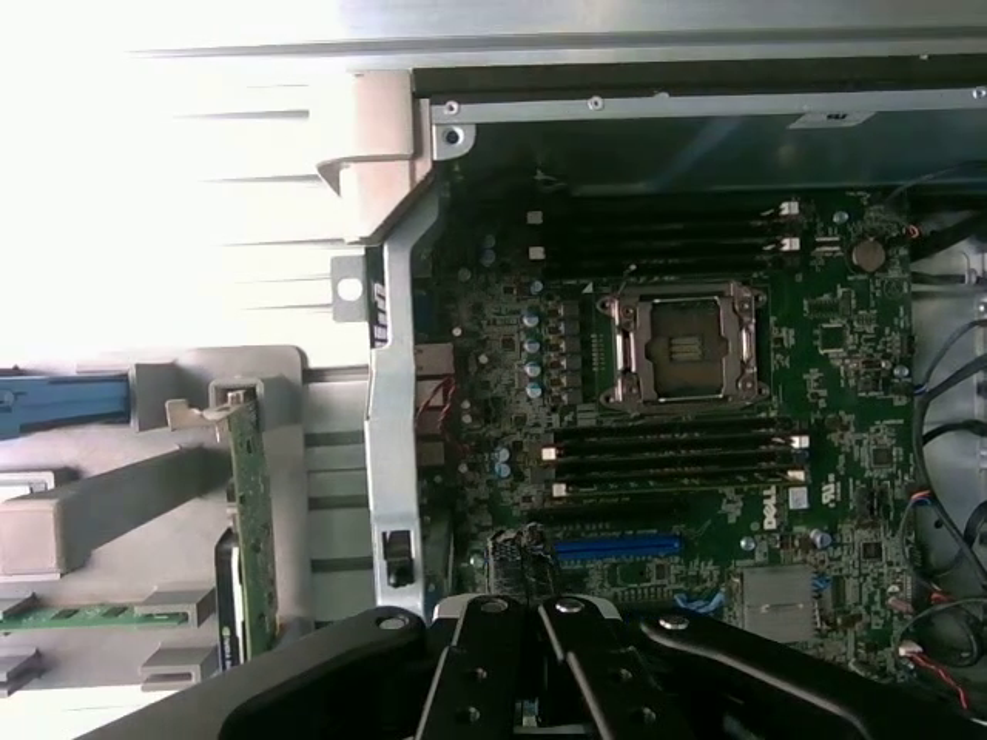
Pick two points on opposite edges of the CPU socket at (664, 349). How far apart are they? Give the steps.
True size ≈ 8.3 cm
Opposite edges: (616, 352), (755, 345)
Size in the image = √((755 − 616)² + (352 − 345)²) = 139 px
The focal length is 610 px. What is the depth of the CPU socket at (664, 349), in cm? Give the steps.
Distance from the camera = focal length × true size ÷ size in the image = 610 × 8.3 ÷ 139 = 36.4 cm
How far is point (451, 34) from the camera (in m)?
0.363
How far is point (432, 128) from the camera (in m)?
0.207
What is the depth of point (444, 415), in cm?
34.5
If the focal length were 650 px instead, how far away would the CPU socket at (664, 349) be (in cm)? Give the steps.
Distance from the camera = focal length × true size ÷ size in the image = 650 × 8.3 ÷ 139 = 38.8 cm
